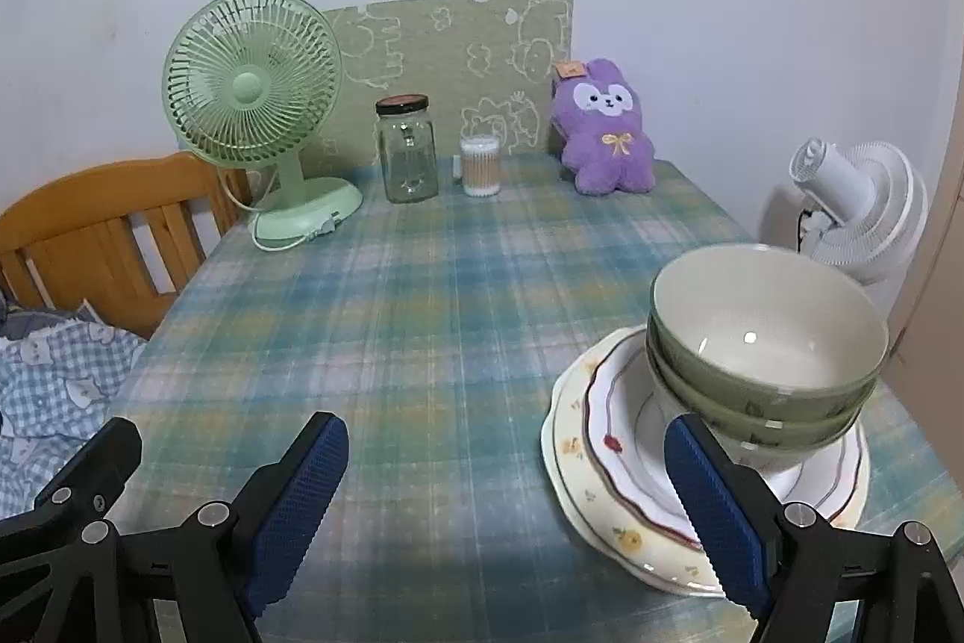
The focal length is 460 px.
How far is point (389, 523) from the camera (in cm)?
24.7
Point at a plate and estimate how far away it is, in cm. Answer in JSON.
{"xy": [650, 553], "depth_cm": 18.5}
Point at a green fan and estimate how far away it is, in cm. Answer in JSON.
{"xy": [253, 71], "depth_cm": 39.0}
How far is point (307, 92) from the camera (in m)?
0.438
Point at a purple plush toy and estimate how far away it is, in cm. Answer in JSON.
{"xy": [597, 108], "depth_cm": 59.7}
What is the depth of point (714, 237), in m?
0.518
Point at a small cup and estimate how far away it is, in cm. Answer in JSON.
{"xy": [480, 152], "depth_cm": 58.8}
